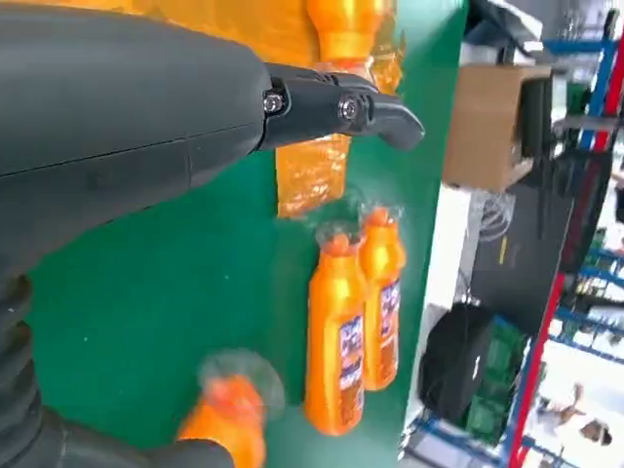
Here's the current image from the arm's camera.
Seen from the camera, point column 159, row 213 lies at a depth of 13.1 in.
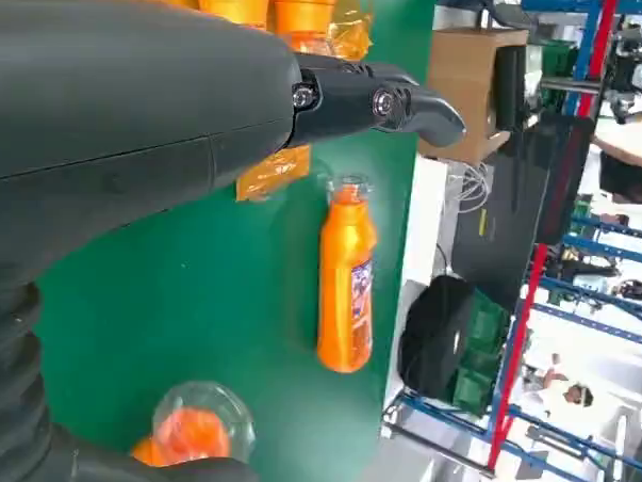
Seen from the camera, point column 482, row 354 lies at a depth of 89.4 in.
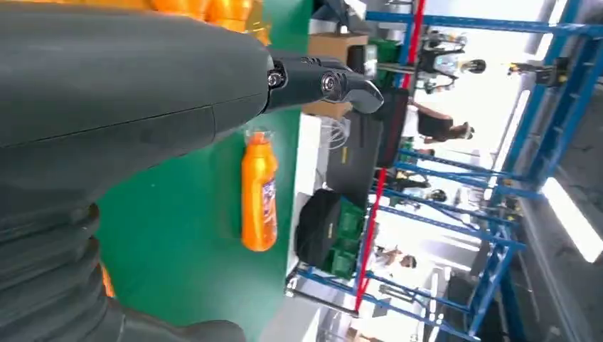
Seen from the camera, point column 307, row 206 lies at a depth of 38.9 in.
